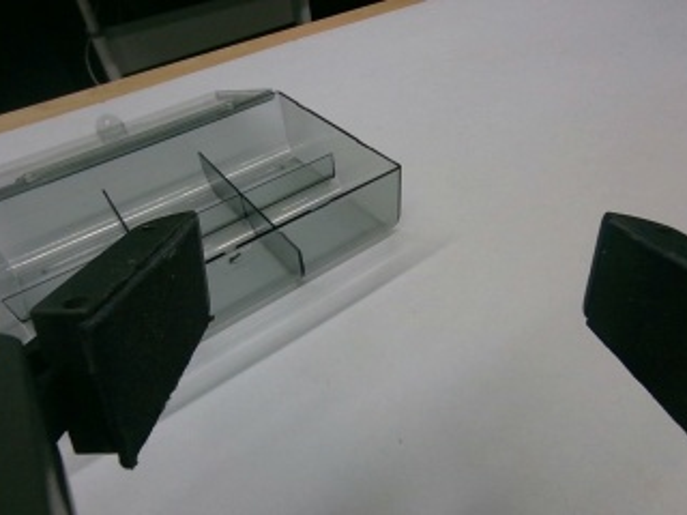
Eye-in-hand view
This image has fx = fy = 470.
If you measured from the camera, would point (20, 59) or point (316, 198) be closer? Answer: point (316, 198)
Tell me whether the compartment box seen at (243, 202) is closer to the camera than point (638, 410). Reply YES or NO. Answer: NO
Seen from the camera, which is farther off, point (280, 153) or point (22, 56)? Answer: point (22, 56)
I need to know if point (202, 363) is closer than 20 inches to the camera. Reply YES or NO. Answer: YES
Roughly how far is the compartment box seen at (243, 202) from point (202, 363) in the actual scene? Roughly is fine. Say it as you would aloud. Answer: four inches
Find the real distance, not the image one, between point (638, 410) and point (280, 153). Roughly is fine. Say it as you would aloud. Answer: ten inches
